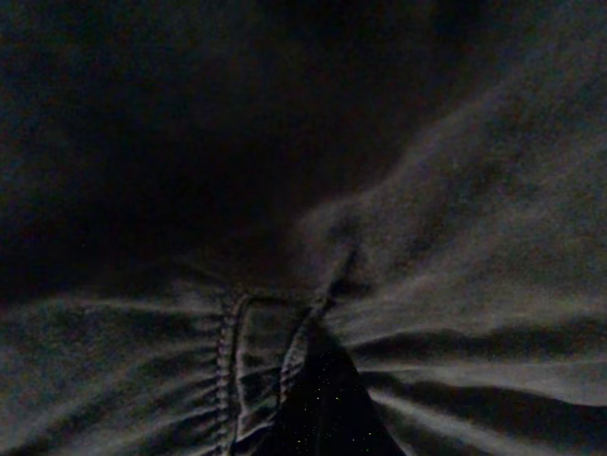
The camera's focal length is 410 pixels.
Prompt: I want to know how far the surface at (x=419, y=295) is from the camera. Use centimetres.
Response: Estimated at 9.0 cm.

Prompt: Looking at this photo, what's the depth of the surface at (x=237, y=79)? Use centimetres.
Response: Looks like 6.7 cm.

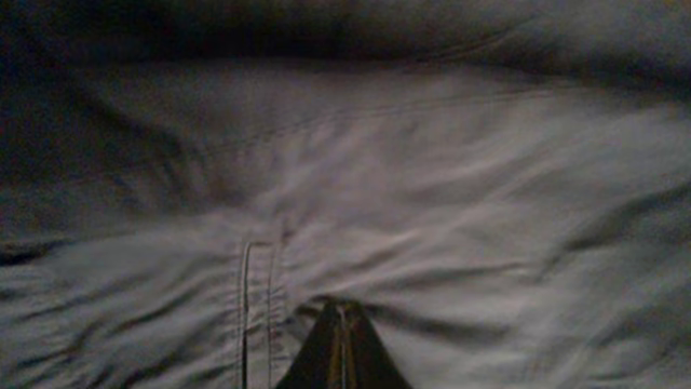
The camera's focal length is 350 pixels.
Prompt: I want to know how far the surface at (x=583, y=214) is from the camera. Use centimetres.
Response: Estimated at 18.2 cm.

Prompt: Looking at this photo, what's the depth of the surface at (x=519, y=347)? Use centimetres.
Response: Looks like 18.9 cm.

